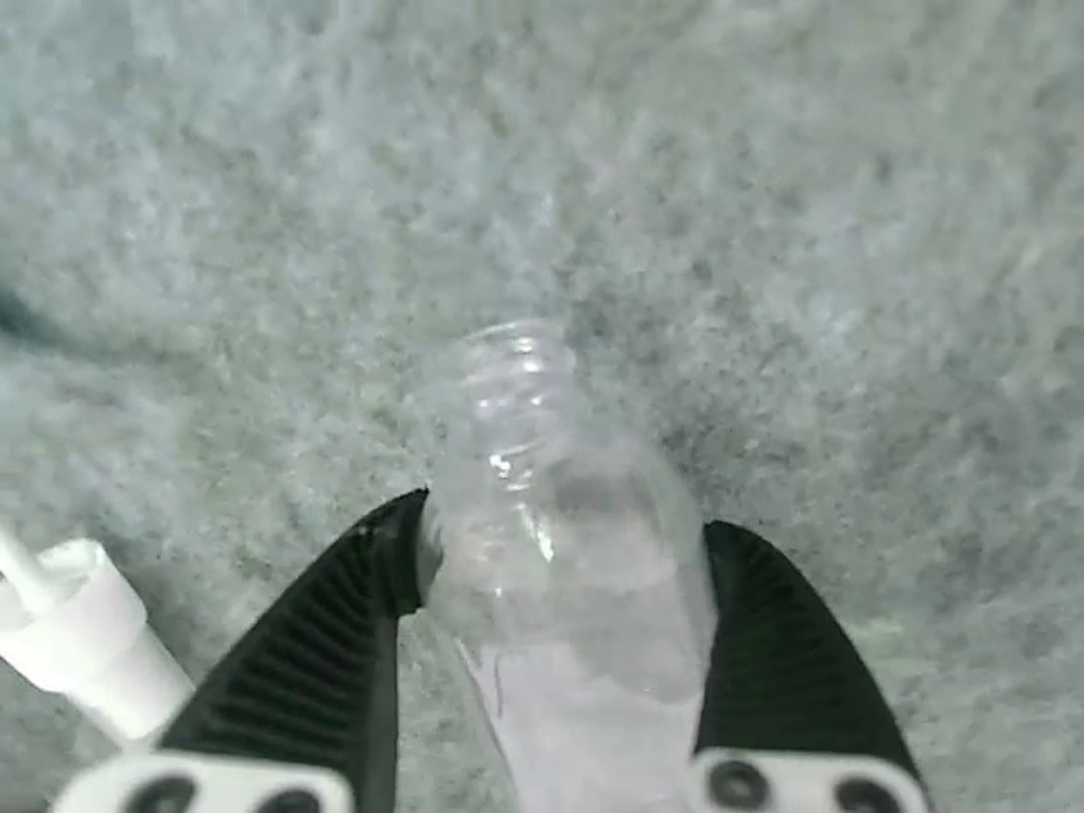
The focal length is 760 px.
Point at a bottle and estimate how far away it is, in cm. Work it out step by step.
Location: (563, 568)
Opposite edges: (419, 566), (705, 566)
Size in the image = 705 − 419 = 286 px
Actual size ≈ 4.5 cm
Distance = focal length × actual size / size in the image = 760 × 4.5 / 286 = 12.0 cm
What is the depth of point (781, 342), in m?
0.121
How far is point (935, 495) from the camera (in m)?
0.131
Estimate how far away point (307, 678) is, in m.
0.092
